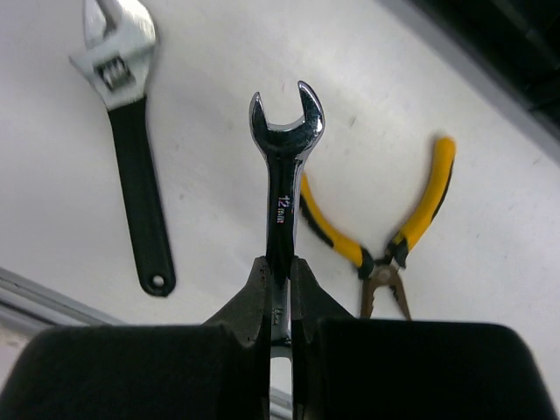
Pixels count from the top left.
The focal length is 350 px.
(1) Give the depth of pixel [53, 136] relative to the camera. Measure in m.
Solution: ~0.202 m.
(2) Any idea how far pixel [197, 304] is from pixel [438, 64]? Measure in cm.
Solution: ~23.1 cm.
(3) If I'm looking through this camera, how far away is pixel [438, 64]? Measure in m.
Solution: ~0.216 m.
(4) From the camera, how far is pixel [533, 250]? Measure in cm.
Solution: ~27.4 cm.
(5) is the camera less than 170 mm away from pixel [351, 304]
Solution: No.
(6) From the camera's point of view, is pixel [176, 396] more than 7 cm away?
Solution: No.
